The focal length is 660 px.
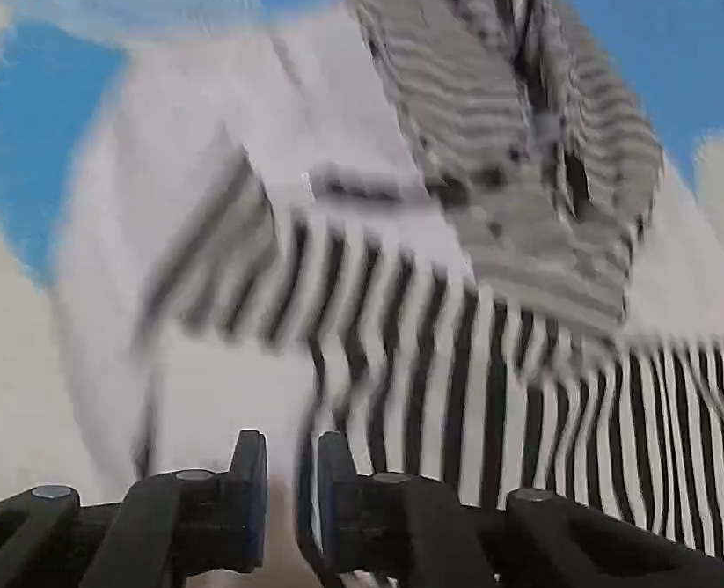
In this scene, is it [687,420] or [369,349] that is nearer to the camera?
[369,349]

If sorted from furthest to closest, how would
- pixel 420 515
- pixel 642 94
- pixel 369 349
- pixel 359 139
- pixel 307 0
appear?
1. pixel 642 94
2. pixel 307 0
3. pixel 359 139
4. pixel 369 349
5. pixel 420 515

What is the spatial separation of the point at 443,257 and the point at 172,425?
0.490 feet

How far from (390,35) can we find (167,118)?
156 mm

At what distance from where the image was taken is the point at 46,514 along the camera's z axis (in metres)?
0.083

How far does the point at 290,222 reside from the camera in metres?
0.282

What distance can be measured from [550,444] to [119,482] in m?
0.188

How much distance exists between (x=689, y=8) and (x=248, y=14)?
0.556 meters

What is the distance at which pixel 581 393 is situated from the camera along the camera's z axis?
0.307 meters

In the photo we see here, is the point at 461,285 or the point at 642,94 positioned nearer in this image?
the point at 461,285

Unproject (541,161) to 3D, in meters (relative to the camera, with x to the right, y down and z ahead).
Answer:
(0.103, -0.074, 0.356)

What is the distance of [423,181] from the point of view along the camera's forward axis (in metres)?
0.320

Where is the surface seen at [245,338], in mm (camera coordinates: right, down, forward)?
(-45, 17, 251)

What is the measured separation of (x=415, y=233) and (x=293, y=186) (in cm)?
6.2

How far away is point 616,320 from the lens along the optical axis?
337 millimetres

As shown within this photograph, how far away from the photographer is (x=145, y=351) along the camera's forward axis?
0.232m

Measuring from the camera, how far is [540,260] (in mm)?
331

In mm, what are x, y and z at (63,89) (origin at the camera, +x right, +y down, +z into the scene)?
(-142, -100, 280)

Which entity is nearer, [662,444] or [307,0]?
[662,444]

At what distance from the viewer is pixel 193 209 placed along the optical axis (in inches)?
10.35

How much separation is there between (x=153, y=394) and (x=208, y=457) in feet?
0.101

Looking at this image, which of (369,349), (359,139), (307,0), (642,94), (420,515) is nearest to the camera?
(420,515)

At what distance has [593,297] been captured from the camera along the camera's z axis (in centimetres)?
33.7
